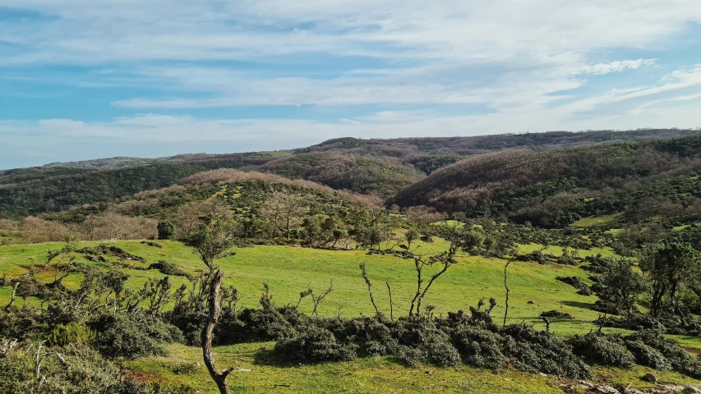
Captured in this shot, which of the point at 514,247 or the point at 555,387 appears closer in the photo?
the point at 555,387

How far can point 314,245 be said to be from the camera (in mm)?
61688

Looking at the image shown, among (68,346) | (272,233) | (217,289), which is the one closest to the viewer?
(217,289)

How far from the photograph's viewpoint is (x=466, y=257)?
56.8 m

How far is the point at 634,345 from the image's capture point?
1670 cm

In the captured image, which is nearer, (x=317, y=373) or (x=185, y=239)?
(x=317, y=373)

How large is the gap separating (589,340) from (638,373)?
1941 millimetres

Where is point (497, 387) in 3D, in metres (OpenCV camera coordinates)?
(5.14, 6.65, 12.85)

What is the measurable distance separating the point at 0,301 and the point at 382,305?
84.1 ft

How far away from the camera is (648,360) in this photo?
52.6 ft

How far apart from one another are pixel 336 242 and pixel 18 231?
49.7 m

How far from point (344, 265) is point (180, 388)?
123 feet

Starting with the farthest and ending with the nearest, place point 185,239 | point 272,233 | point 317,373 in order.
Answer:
point 272,233 → point 185,239 → point 317,373

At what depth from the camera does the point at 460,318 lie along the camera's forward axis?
822 inches

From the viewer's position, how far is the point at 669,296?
3809cm

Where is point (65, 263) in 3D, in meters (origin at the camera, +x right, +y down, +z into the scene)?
(-24.63, 5.71, 31.77)

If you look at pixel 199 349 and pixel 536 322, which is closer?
pixel 199 349

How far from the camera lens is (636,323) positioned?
89.0 feet

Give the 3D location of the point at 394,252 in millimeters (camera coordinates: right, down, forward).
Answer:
(7020, 8775, 58188)

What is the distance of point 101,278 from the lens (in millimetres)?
20219

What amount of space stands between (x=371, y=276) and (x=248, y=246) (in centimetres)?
1808

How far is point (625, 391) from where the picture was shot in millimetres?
13133

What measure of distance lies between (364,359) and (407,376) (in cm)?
226
